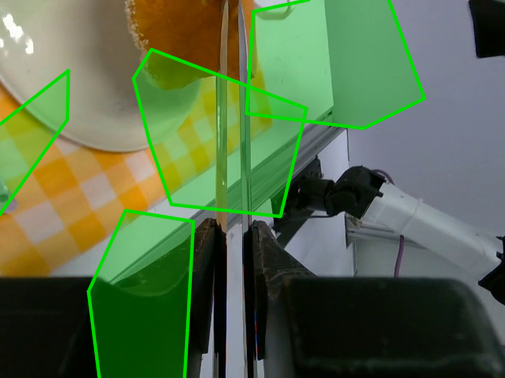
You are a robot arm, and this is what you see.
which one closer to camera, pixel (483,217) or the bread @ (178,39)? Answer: The bread @ (178,39) is the nearer one.
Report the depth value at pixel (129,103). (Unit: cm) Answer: It's about 28.8 cm away.
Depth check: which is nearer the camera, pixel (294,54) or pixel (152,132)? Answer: Pixel (152,132) sits closer.
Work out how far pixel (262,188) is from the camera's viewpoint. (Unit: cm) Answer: It's about 51.4 cm away.
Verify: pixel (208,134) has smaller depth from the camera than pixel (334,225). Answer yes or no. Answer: Yes.
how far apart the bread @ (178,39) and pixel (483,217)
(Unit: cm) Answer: That's roughly 80.4 cm.
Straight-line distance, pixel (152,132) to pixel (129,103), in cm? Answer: Around 3.5 cm.
